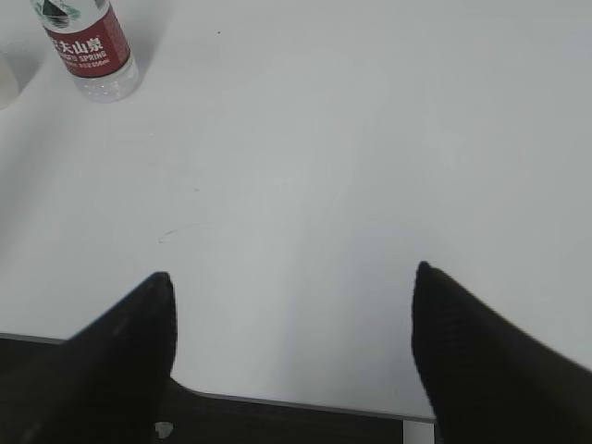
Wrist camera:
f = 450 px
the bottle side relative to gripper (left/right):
left
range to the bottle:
0.406 m
